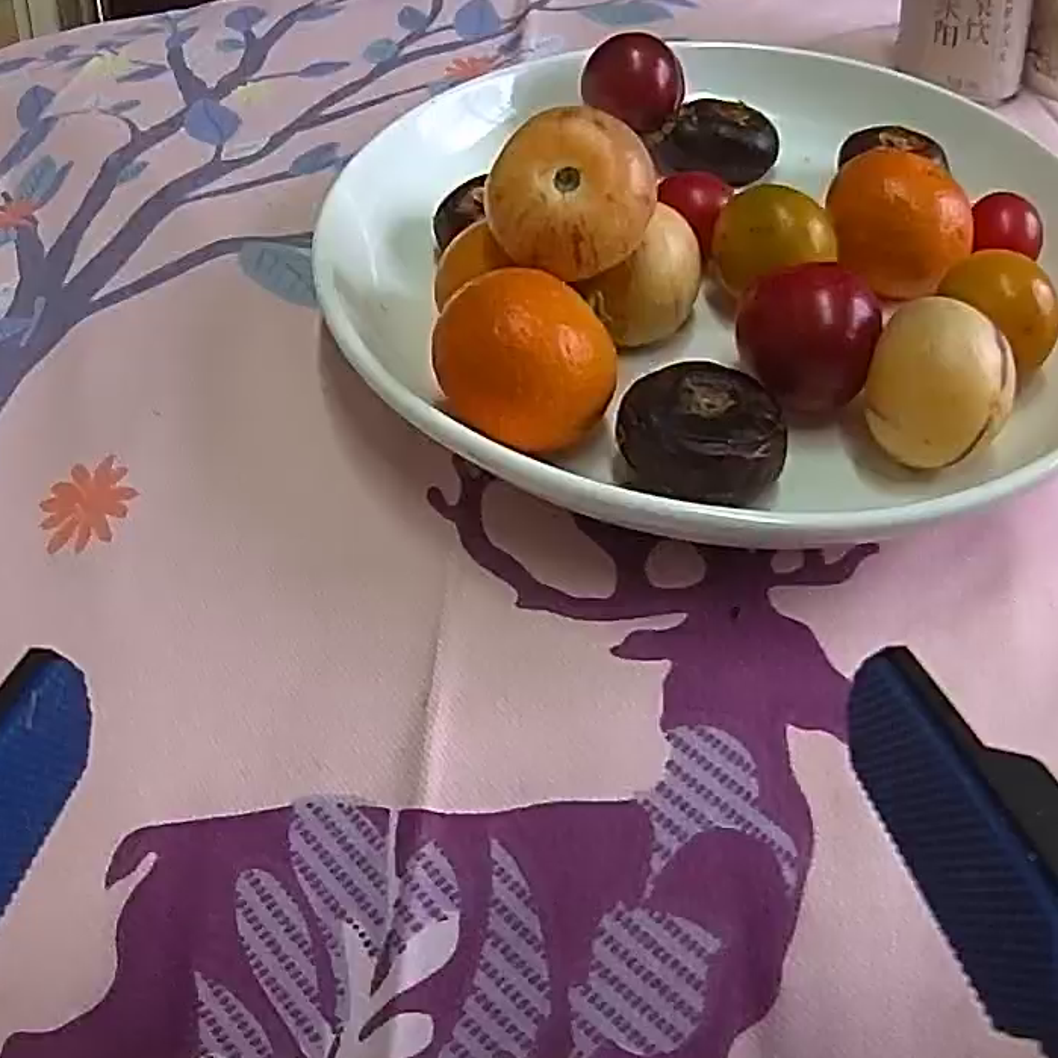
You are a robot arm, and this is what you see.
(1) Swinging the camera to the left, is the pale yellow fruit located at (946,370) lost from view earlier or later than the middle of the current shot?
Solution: earlier
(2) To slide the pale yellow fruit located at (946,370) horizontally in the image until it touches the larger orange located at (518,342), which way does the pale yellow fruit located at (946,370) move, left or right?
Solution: left
